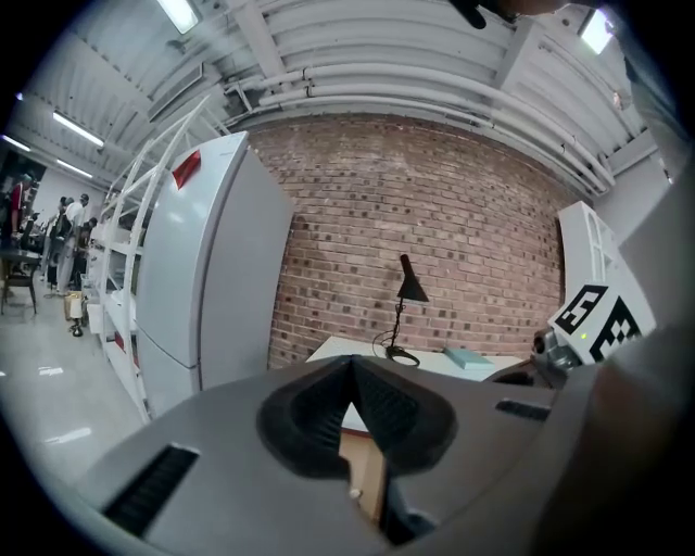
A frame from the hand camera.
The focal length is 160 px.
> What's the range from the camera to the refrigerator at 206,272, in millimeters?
435
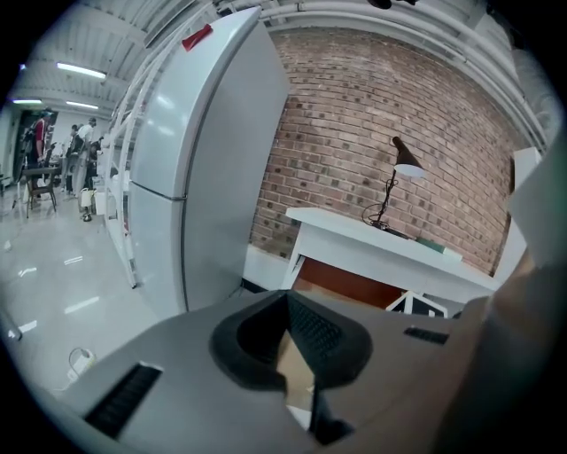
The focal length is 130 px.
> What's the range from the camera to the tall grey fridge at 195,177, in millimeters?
361
